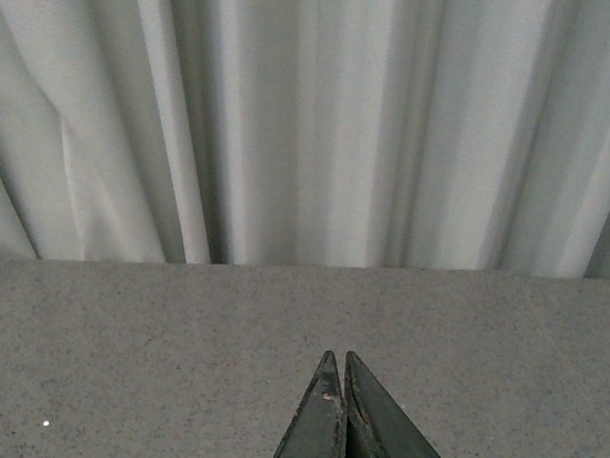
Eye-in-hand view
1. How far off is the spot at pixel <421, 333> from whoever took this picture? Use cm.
51.3 cm.
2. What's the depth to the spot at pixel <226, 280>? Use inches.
22.8 in.
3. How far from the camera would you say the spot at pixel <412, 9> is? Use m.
0.486 m.
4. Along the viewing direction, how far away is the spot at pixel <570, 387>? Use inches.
18.0 in.
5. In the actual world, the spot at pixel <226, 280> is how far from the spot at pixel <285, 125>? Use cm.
18.5 cm.
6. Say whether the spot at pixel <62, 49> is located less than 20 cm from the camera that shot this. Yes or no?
No.
